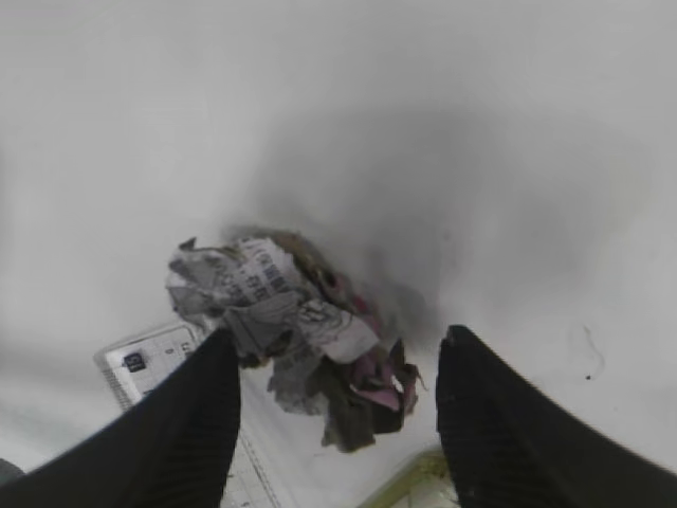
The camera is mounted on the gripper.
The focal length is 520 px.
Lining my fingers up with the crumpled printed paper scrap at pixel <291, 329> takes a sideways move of 1.0 centimetres to the left.
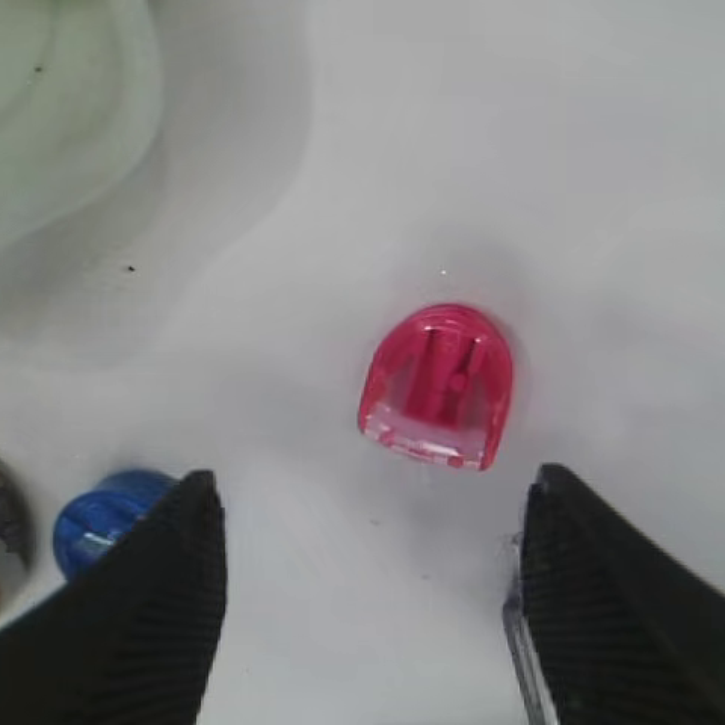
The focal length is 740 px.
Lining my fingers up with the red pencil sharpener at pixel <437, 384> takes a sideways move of 1.8 centimetres to the right.
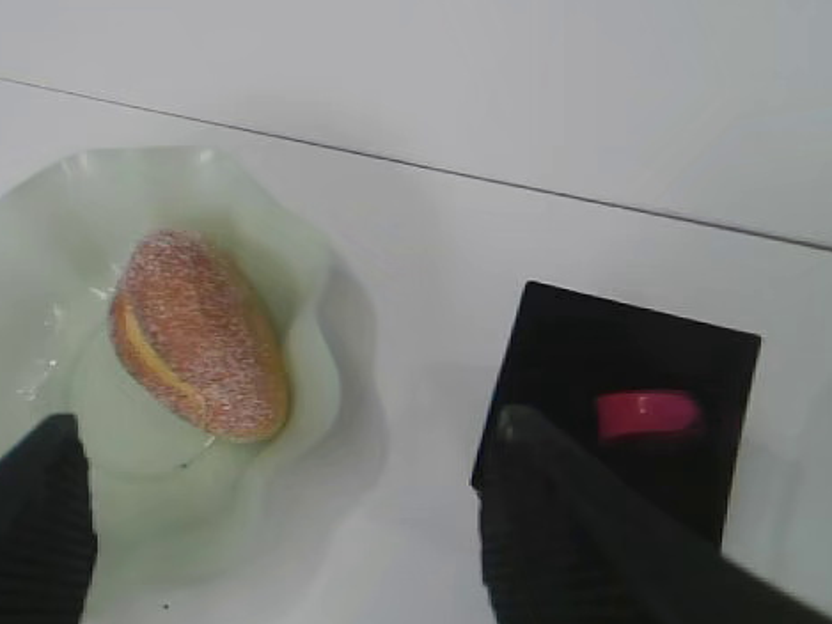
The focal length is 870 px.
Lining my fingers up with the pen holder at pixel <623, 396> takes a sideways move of 10.9 centimetres to the right.
